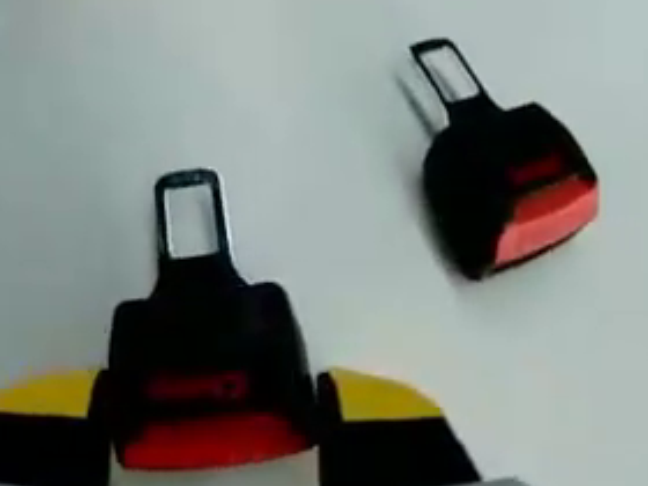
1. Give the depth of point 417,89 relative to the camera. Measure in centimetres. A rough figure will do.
18 centimetres.
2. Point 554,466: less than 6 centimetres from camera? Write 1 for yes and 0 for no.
0
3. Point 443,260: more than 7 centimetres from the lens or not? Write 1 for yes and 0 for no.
1
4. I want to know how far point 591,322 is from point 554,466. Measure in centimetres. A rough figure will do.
5 centimetres.
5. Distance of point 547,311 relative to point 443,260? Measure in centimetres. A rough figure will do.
4 centimetres.
